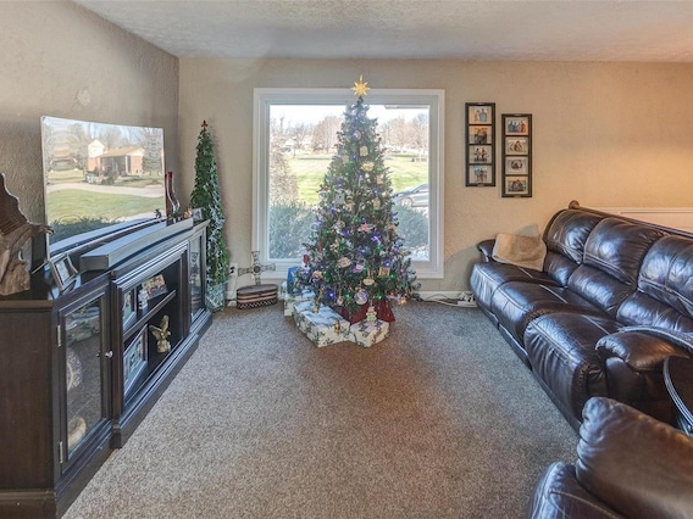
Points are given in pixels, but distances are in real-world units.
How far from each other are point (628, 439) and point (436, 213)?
12.6 feet

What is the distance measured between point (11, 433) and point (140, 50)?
10.4 ft

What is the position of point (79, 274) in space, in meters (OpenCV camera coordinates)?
(-1.22, 0.07, 2.05)

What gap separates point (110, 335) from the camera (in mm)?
2167

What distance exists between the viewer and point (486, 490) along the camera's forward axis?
1933 millimetres

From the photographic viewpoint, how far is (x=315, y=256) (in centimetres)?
381

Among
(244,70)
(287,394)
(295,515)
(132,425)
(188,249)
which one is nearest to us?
(295,515)

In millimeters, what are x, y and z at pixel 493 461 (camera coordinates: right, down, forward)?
(697, 958, 2135)

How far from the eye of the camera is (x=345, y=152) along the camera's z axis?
3766mm

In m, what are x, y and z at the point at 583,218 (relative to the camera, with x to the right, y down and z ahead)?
(2.08, -0.36, 3.95)

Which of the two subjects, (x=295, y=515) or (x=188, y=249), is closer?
(x=295, y=515)

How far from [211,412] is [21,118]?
1845 millimetres

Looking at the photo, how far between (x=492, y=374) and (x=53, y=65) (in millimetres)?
3307

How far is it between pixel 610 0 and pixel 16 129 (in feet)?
11.9

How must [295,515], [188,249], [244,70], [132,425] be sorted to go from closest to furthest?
[295,515], [132,425], [188,249], [244,70]

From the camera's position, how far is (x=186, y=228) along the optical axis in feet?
11.1

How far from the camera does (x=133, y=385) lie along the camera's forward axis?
2501 millimetres

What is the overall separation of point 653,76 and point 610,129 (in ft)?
2.21

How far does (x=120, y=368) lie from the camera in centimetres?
223

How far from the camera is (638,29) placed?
3.55 meters

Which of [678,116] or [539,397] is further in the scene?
[678,116]

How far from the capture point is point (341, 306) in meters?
3.78

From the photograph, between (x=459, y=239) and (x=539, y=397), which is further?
(x=459, y=239)
